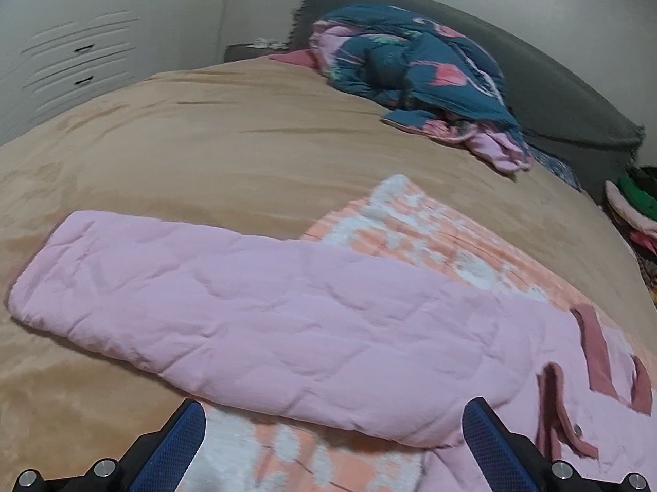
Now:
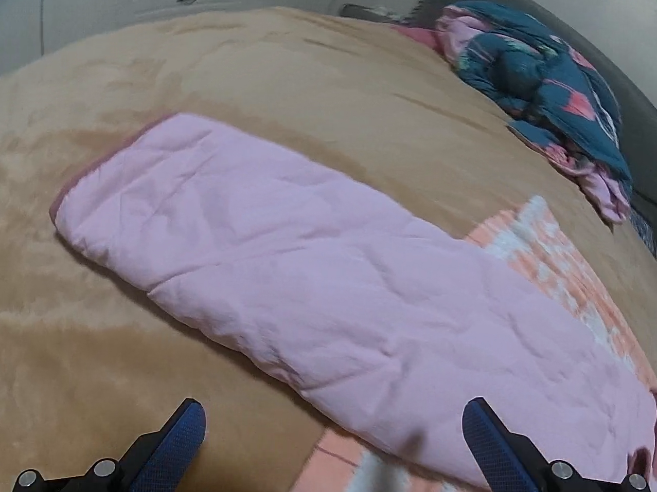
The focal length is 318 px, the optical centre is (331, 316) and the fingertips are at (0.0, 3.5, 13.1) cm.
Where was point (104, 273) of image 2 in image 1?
[44, 334]
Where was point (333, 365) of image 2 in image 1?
[168, 350]
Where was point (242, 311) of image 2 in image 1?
[113, 331]
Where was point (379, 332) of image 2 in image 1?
[198, 323]
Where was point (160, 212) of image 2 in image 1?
[68, 286]
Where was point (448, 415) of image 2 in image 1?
[251, 366]
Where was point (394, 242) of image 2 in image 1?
[218, 260]
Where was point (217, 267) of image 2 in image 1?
[100, 310]
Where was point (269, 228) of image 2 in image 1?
[129, 277]
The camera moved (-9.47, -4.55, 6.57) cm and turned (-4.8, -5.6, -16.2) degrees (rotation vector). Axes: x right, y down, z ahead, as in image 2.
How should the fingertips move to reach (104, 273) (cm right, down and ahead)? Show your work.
Same point in image 1: (44, 334)
Lens distortion: too large to triangulate
Estimated depth ≈ 15.2 cm
Right of the camera ≈ -13.5 cm
Down from the camera ≈ -2.6 cm
Offset = (right, down, depth) - fingertips = (-13.5, -2.6, 15.2) - (0.0, 3.5, 13.1) = (-13.5, -6.1, 2.1) cm
If I closed now, would that point be between the fingertips? no
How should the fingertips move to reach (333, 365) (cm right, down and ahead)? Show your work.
Same point in image 1: (168, 350)
Lens distortion: too large to triangulate
Estimated depth ≈ 14.7 cm
Right of the camera = (x - centre x) * depth / focal length = (333 - 331) * 14.7 / 318 = 0.1 cm
Down from the camera = (y - centre y) * depth / focal length = (365 - 316) * 14.7 / 318 = 2.3 cm
Offset = (right, down, depth) - fingertips = (0.1, 2.3, 14.7) - (0.0, 3.5, 13.1) = (0.1, -1.2, 1.6) cm
If I closed now, would that point be between the fingertips? no
